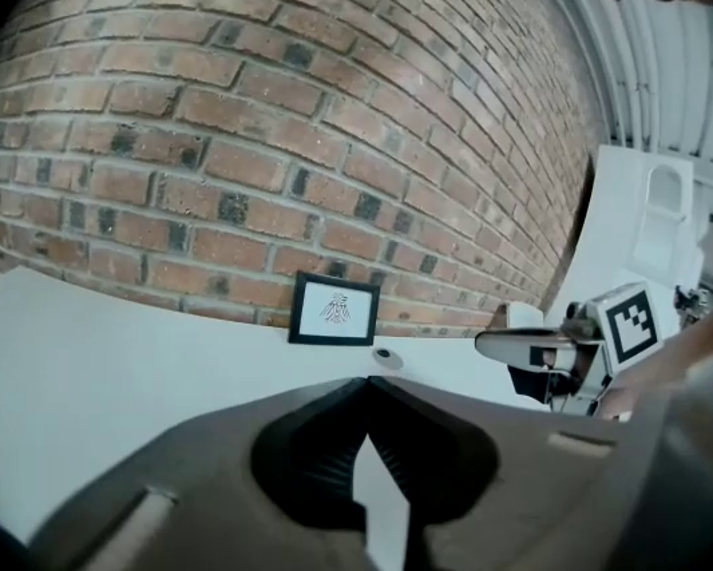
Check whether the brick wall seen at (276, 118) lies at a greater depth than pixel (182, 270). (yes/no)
No.
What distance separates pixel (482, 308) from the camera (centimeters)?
58.2 centimeters.
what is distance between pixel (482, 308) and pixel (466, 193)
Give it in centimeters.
38.4 centimeters.
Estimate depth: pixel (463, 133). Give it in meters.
0.312 meters.
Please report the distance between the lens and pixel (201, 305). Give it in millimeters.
276 millimeters.
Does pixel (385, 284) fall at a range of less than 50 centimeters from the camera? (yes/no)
Yes.
